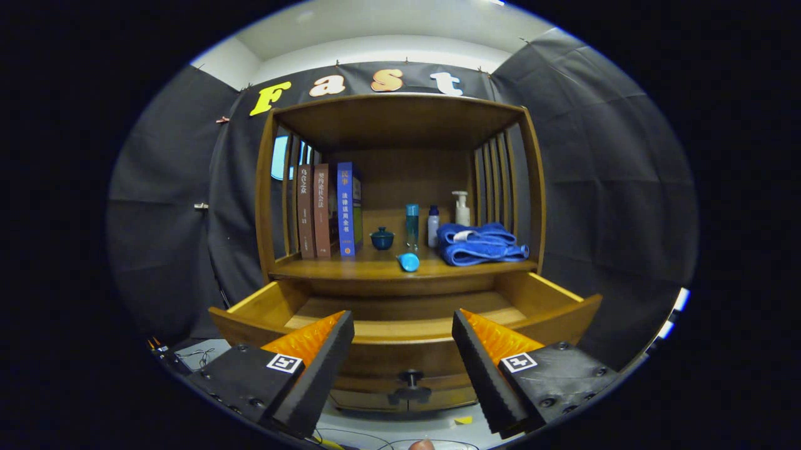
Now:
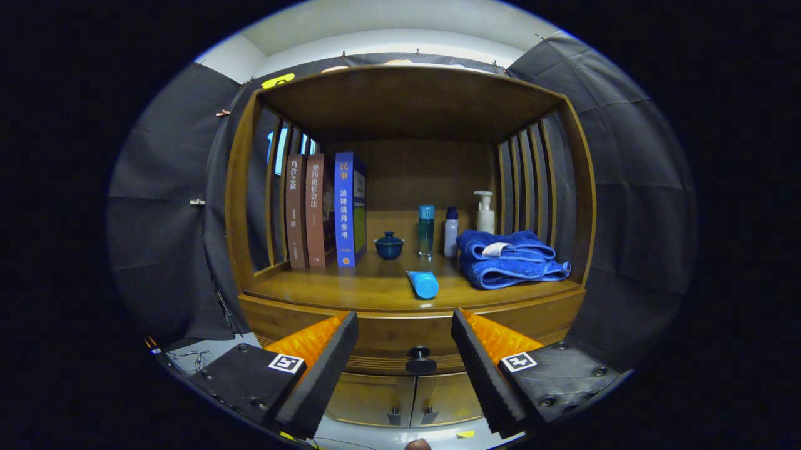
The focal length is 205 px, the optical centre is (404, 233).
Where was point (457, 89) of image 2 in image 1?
[434, 111]
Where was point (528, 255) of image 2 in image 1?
[491, 240]
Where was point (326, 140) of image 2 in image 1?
[327, 151]
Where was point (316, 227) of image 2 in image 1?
[323, 223]
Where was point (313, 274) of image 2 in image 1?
[320, 262]
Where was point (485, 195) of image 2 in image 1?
[461, 194]
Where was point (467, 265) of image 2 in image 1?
[443, 250]
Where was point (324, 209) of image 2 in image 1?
[329, 208]
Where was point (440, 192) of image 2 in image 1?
[424, 193]
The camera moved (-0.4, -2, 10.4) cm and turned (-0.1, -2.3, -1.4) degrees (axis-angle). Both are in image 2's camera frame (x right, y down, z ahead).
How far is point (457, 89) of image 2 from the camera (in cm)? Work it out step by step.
Match in image 1: (434, 111)
Lens distortion: too large to triangulate
Depth ≈ 25.6 cm
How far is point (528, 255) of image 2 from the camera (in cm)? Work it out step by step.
Match in image 1: (491, 240)
Lens distortion: too large to triangulate
Depth ≈ 27.9 cm
